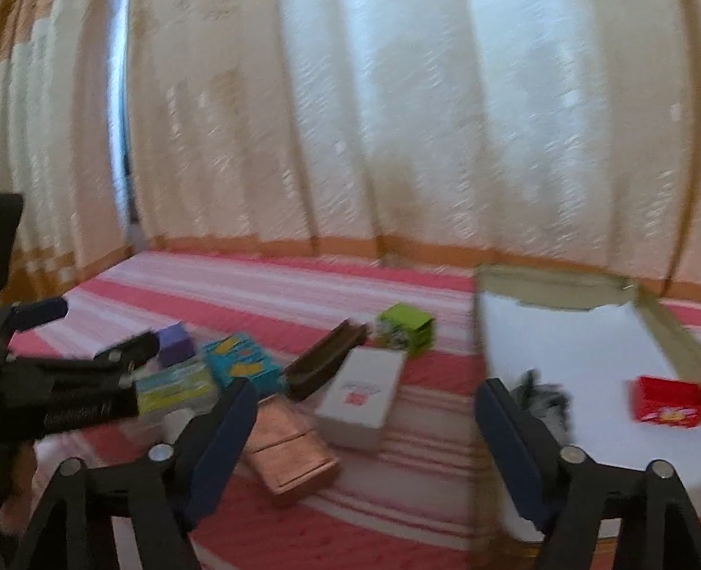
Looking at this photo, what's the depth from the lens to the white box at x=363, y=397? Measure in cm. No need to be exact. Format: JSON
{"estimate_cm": 21}
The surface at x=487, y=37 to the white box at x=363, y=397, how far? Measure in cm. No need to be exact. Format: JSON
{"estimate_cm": 40}
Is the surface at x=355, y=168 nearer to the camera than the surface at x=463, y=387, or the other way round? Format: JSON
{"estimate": "surface at x=463, y=387"}
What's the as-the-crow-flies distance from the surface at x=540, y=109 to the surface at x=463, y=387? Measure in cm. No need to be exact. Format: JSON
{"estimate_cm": 32}
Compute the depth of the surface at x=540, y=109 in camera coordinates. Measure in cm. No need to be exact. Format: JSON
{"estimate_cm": 32}
